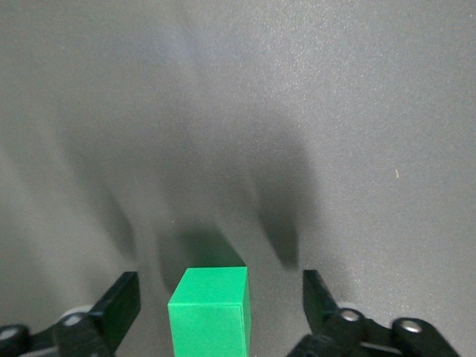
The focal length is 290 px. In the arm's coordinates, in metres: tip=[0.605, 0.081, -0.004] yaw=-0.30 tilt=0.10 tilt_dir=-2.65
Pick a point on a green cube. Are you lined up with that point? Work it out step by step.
Green cube: at (210, 311)
Where the gripper would land: (222, 290)
Offset right in the image ≈ 0.000 m
Offset up in the image ≈ 0.014 m, after correcting for the viewing angle (in raw pixels, the point is below the landing spot)
Image right, in the arm's axes = (cos(yaw), sin(yaw)) = (cos(-0.30), sin(-0.30)) = (0.955, -0.296)
Image up, in the arm's axes = (-sin(yaw), cos(yaw)) = (0.296, 0.955)
Move = offset right · image right + offset up · image up = 0.000 · (0.955, -0.296) + 0.014 · (0.296, 0.955) = (0.004, 0.013) m
Target = tip + move = (0.605, 0.081) + (0.004, 0.013) = (0.609, 0.094) m
Length of the move = √(0.004² + 0.013²) = 0.014 m
Lined up (within 0.02 m)? 0.014 < 0.02, so yes
